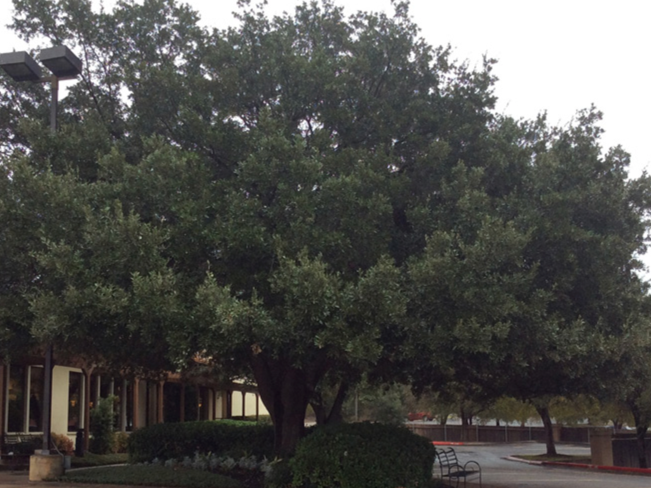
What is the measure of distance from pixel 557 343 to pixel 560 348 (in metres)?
0.10

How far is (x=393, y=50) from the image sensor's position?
16135 millimetres

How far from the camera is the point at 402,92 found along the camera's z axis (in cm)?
1648

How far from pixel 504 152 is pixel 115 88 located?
860 cm

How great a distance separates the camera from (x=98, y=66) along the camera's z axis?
1760 centimetres

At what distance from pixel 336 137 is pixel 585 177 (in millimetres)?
4931

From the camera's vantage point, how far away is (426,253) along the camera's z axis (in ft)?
44.5

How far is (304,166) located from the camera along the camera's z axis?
13646 mm

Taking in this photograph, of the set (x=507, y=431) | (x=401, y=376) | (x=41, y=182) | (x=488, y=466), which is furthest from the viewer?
(x=507, y=431)

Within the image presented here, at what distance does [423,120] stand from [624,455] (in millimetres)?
19596

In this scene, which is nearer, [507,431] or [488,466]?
[488,466]

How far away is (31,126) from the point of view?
15240mm

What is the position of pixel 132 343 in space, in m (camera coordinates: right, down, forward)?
(-3.57, 1.84, 14.40)

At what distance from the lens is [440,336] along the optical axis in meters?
12.9

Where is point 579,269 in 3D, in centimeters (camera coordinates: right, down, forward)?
(469, 47, 1478)

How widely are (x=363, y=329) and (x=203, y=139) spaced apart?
16.9 ft

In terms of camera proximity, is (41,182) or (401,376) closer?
(41,182)

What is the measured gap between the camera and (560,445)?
4788 centimetres

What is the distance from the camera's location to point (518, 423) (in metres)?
59.8

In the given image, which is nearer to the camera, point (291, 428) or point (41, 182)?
point (41, 182)

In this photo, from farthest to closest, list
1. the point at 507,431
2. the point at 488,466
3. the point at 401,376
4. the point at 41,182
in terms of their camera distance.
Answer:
the point at 507,431 > the point at 488,466 > the point at 401,376 > the point at 41,182

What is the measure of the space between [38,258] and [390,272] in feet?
18.5

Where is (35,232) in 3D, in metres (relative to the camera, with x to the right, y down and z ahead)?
(-5.02, -0.20, 13.38)
